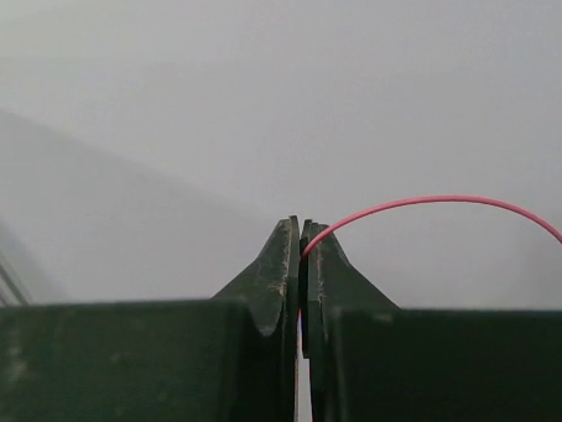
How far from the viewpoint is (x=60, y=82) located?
1.690 feet

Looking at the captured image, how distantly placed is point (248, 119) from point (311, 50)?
0.284 feet

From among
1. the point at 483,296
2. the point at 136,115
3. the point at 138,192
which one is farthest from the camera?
the point at 138,192

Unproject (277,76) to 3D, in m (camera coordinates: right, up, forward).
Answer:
(-0.002, 0.109, 0.387)

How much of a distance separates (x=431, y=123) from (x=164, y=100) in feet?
0.819

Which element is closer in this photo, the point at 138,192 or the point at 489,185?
the point at 489,185

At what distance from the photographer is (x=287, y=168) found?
1.375ft

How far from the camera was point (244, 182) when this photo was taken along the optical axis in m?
0.448

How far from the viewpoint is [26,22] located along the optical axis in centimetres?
50.6

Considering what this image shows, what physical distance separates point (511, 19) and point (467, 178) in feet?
0.371

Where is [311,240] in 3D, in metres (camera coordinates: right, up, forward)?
(0.008, -0.008, 0.127)

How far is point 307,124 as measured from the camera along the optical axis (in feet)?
1.286

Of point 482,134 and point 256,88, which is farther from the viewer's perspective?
point 256,88

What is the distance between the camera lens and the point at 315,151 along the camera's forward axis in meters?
0.399

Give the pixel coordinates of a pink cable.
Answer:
[461, 198]

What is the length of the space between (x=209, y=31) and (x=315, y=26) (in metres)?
0.098

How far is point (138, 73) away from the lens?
18.05 inches

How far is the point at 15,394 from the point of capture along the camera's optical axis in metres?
0.033
